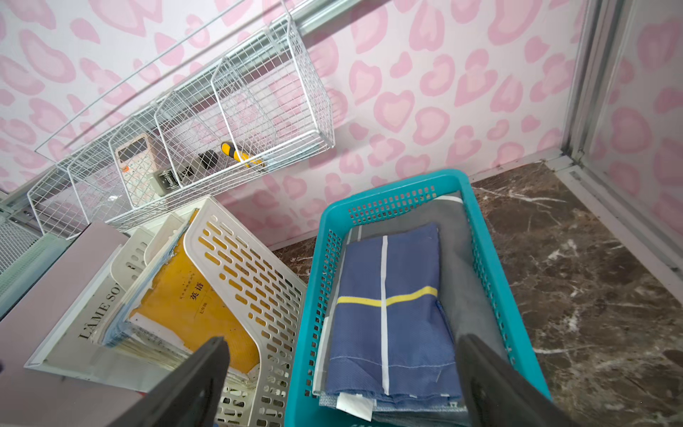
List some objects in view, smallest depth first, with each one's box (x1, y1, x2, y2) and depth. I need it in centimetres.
gray folded cloth: [313, 191, 508, 407], 27.9 cm
teal plastic basket: [285, 170, 550, 427], 28.8 cm
blue folded cloth: [325, 223, 461, 408], 30.0 cm
yellow book: [128, 236, 259, 379], 30.5 cm
white plastic file holder: [144, 212, 184, 264], 36.3 cm
white plastic file holder: [110, 227, 154, 291], 36.8 cm
yellow black screwdriver: [221, 141, 265, 168], 40.5 cm
white wire basket: [29, 12, 334, 238], 44.1 cm

